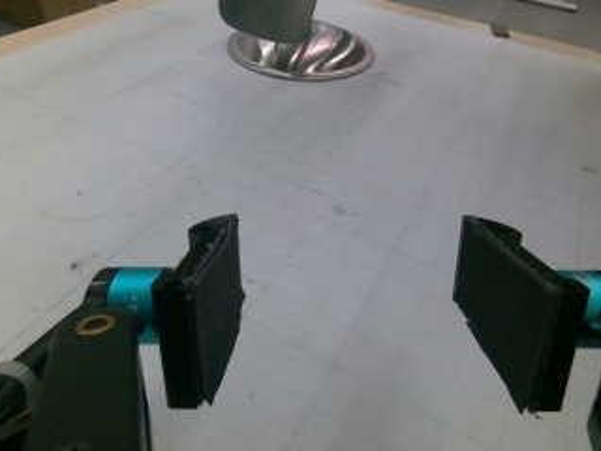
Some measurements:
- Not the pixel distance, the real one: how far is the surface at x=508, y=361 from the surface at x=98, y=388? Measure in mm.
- 73 mm
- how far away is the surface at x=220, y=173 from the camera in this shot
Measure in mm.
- 267 mm
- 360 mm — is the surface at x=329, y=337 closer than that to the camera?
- Yes
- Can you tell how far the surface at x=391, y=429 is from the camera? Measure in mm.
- 161 mm
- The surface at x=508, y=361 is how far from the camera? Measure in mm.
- 80 mm
